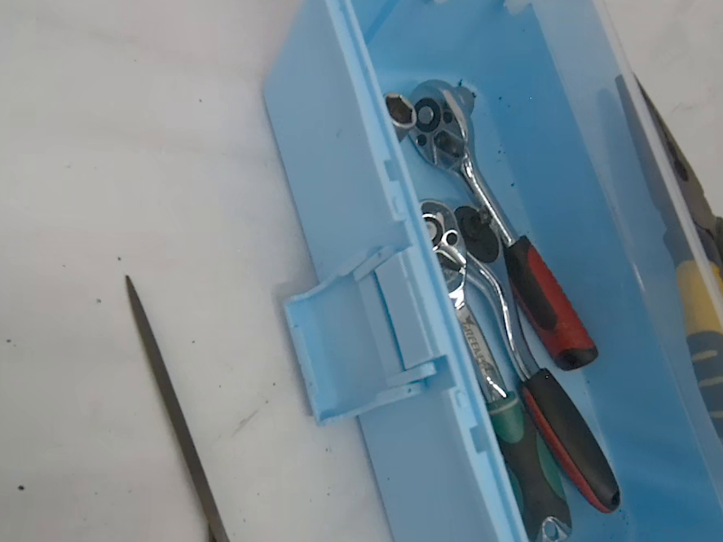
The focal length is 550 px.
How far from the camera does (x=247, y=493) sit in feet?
0.61

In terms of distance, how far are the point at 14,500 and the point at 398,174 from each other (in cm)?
14.9

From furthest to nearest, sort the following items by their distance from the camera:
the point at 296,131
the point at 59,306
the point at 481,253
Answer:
1. the point at 481,253
2. the point at 296,131
3. the point at 59,306

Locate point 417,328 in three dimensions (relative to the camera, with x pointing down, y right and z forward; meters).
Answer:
(0.017, 0.016, 0.165)

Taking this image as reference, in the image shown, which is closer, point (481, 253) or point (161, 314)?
point (161, 314)

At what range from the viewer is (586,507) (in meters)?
0.27

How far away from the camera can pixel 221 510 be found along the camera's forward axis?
7.05 inches

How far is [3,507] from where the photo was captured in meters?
0.15

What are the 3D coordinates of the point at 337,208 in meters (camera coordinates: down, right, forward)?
(-0.020, -0.010, 0.205)

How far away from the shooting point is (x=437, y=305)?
0.17 metres

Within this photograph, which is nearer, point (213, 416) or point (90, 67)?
point (213, 416)

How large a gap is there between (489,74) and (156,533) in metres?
0.27

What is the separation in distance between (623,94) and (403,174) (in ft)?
0.31

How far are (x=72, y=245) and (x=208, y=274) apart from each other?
1.90 inches

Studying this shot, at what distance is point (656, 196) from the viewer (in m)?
0.21

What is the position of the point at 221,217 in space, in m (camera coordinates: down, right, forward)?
(-0.019, -0.057, 0.219)

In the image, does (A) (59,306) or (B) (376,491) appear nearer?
(A) (59,306)

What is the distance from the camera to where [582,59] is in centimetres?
22.9

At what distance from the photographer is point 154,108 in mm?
221

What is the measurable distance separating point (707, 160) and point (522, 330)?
28.1 centimetres

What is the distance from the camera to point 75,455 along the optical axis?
162 millimetres

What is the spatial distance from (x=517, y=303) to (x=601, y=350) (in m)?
0.05

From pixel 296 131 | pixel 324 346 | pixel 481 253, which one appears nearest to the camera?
pixel 324 346
